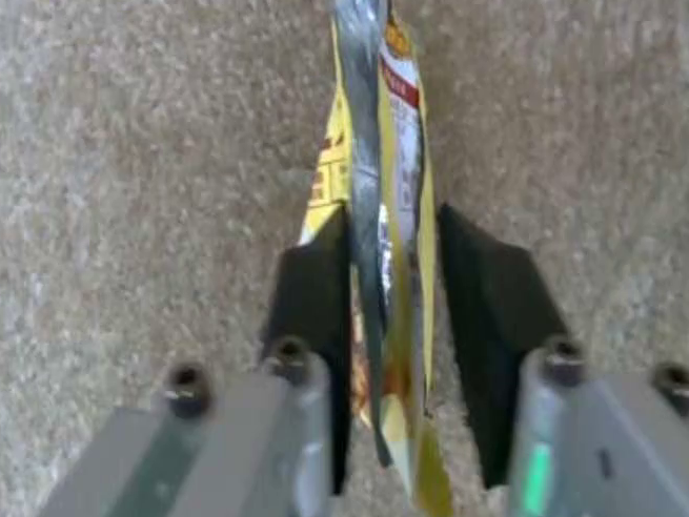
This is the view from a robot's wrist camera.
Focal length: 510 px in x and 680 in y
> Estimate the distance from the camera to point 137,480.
~7.0 cm
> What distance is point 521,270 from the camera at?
~10.1 cm
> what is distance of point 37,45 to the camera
~19.4 cm
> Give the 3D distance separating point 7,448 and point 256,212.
~12.0 cm
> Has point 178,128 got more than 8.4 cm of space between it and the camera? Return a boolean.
true
